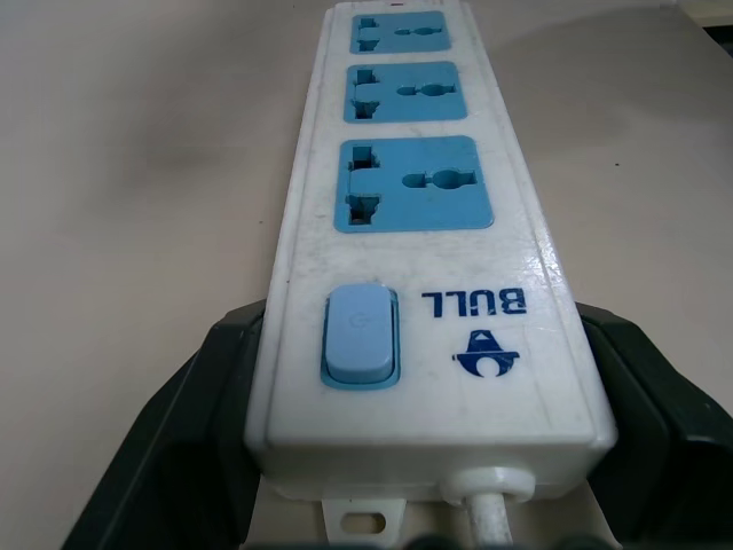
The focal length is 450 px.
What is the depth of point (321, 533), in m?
0.087
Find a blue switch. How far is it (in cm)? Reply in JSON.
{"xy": [359, 337], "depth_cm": 7.0}
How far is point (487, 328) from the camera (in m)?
0.073
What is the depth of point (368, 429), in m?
0.064
